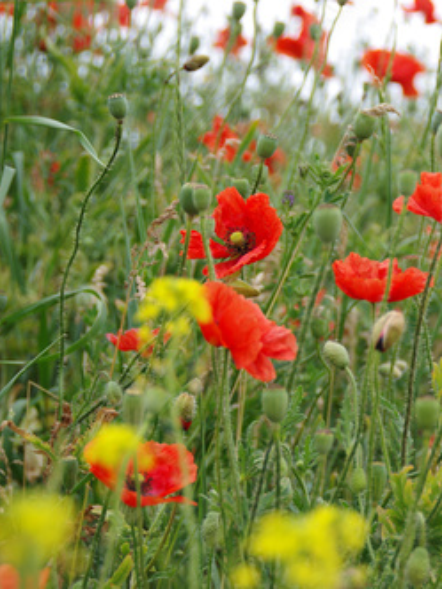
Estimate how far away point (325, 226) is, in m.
1.277
